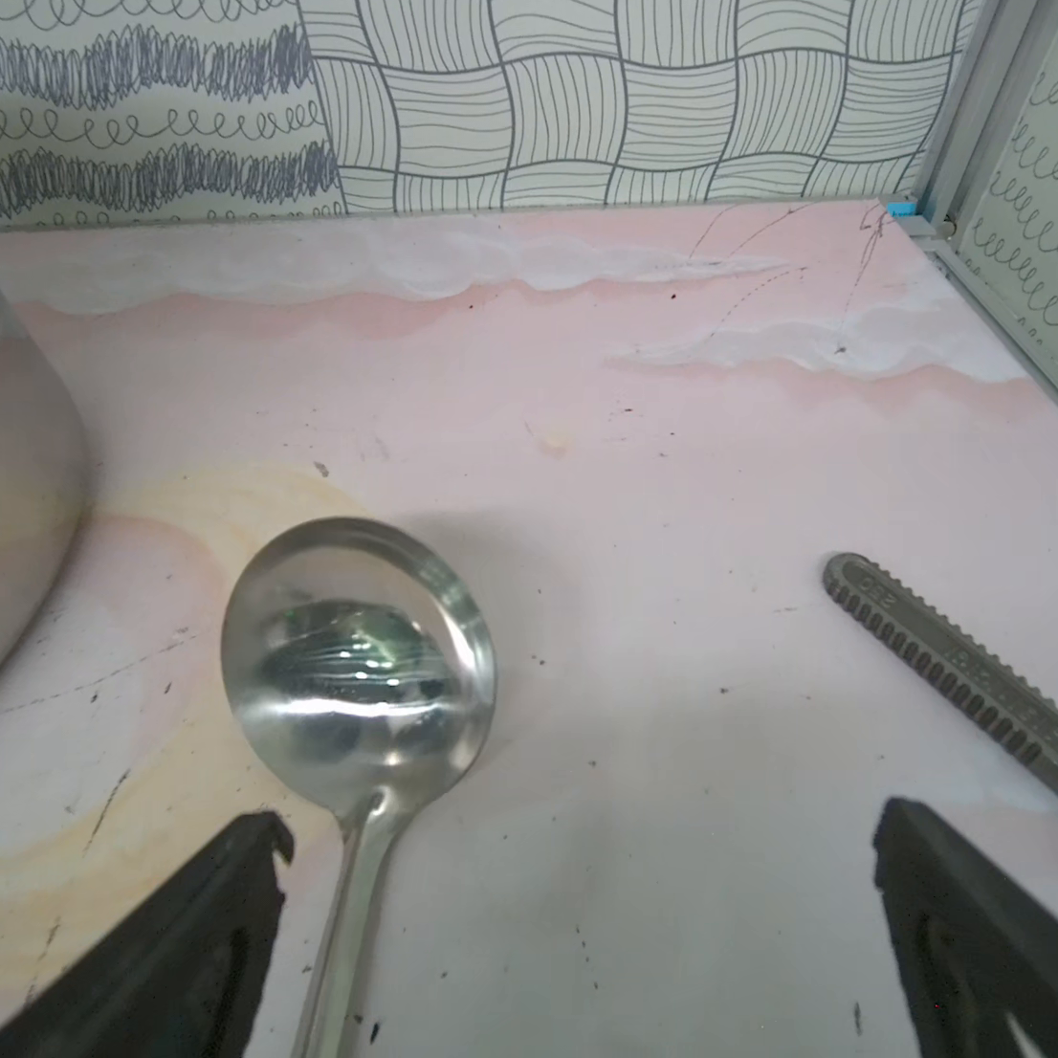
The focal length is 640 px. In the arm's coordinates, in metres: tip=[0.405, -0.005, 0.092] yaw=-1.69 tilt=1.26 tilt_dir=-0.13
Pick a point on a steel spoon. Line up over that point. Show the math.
Steel spoon: pixel (355, 628)
Going straight down, the gripper lands at: (568, 964)
Offset right in the picture ≈ -0.055 m
Offset up in the picture ≈ 0.059 m
Picture right, in the arm's axes = (cos(yaw), sin(yaw)) = (cos(-1.69), sin(-1.69)) = (-0.119, -0.993)
Picture up, in the arm's axes = (-sin(yaw), cos(yaw)) = (0.993, -0.119)
Move = offset right * picture right + offset up * picture up = -0.055 * (-0.119, -0.993) + 0.059 * (0.993, -0.119) = (0.065, 0.048) m
Goal = tip + move = (0.405, -0.005) + (0.065, 0.048) = (0.470, 0.043) m
Length of the move = sqrt(0.065^2 + 0.048^2) = 0.081 m
Lined up already (within 0.02 m)? 0.081 >= 0.02, so no
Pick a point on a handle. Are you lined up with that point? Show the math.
Handle: pixel (355, 883)
Going straight down, the gripper lands at: (568, 964)
Offset right in the picture ≈ -0.052 m
Offset up in the picture ≈ 0.015 m
Picture right, in the arm's axes = (cos(yaw), sin(yaw)) = (cos(-1.69), sin(-1.69)) = (-0.119, -0.993)
Picture up, in the arm's axes = (-sin(yaw), cos(yaw)) = (0.993, -0.119)
Move = offset right * picture right + offset up * picture up = -0.052 * (-0.119, -0.993) + 0.015 * (0.993, -0.119) = (0.021, 0.050) m
Goal = tip + move = (0.405, -0.005) + (0.021, 0.050) = (0.426, 0.045) m
Length of the move = sqrt(0.021^2 + 0.050^2) = 0.054 m
Lined up (within 0.02 m)? 0.054 >= 0.02, so no
